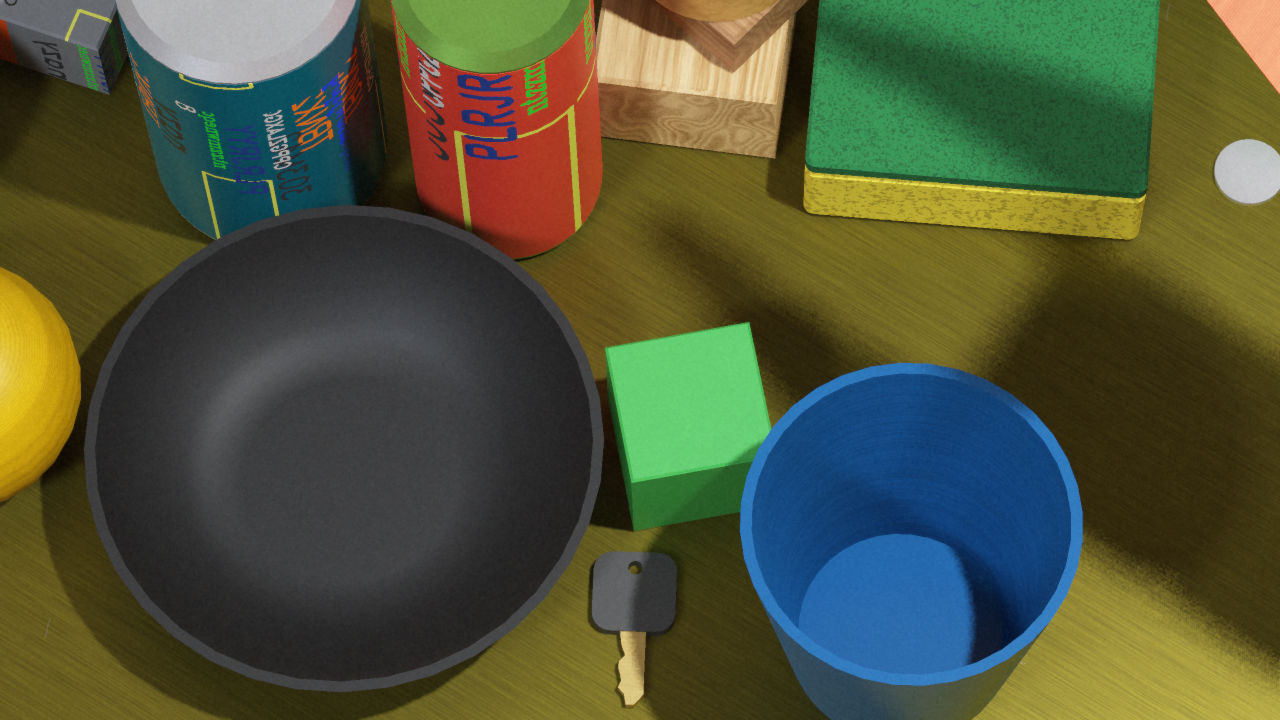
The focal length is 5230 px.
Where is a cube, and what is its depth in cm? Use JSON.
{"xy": [686, 422], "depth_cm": 141.6}
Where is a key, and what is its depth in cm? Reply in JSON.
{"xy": [634, 609], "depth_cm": 143.5}
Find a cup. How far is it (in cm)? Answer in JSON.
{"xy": [909, 540], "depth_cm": 144.1}
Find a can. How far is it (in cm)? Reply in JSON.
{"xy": [503, 116], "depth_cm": 138.2}
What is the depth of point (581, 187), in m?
1.452
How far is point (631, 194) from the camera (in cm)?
148.4
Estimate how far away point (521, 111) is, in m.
1.381
